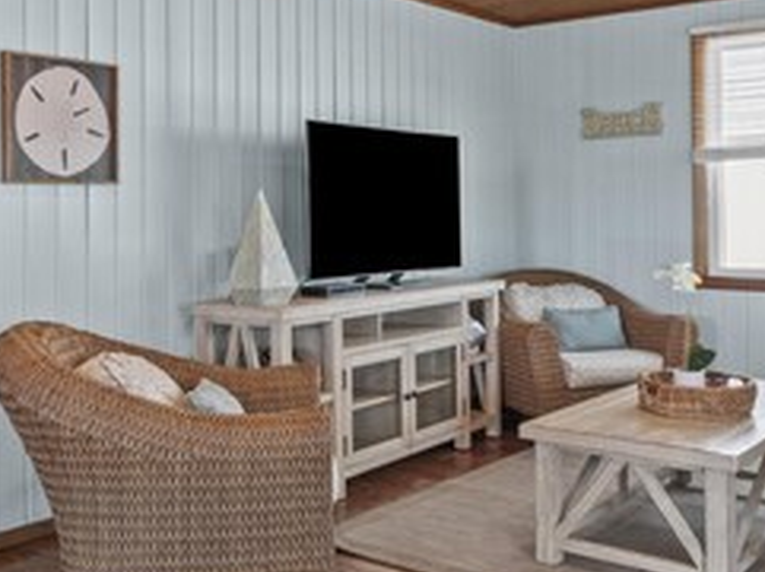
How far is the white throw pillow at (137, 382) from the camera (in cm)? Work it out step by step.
Endpoints: (80, 362), (185, 401)
True size: about 33.3 cm
Apparent size = sqrt((185 - 80)^2 + (401 - 362)^2) = 112 px
Focal length: about 990 px
Depth = focal length * true size / apparent size = 990 * 33.3 / 112 = 294.3 cm
